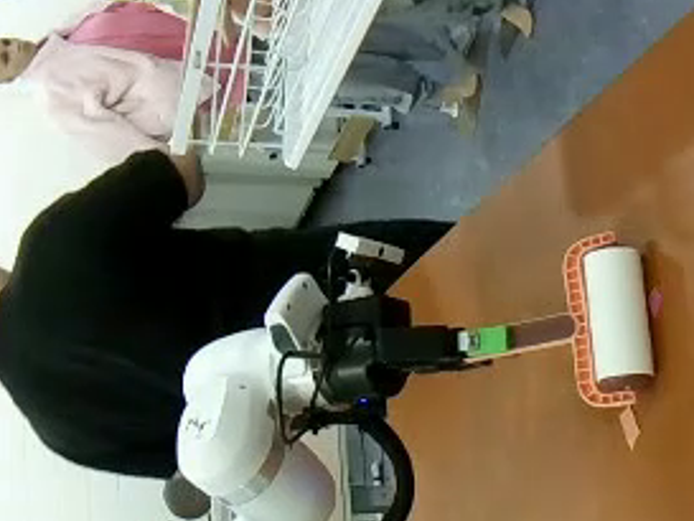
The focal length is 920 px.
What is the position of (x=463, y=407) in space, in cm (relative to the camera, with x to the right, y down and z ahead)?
(15.0, 19.0, 117.2)

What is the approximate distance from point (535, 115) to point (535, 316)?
5.801 ft

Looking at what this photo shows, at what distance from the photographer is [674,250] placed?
72.6cm

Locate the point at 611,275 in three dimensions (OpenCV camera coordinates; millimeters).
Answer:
(208, 10, 707)

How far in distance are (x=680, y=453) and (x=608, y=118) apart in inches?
12.86

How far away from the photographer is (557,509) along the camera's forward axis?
91.7 centimetres

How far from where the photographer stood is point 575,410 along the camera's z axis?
2.897 feet

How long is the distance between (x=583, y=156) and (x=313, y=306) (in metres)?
0.304

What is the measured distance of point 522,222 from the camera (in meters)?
1.032

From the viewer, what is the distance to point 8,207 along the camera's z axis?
3797 millimetres

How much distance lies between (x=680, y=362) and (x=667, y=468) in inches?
3.58

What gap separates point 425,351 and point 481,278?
0.408 meters

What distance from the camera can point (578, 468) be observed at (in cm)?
87.8

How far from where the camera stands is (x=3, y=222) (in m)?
3.769

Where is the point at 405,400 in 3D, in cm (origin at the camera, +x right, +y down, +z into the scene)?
(8.8, 21.4, 140.2)

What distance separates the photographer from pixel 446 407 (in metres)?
1.240

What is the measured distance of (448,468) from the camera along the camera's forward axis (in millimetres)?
1214

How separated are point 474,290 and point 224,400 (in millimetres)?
482
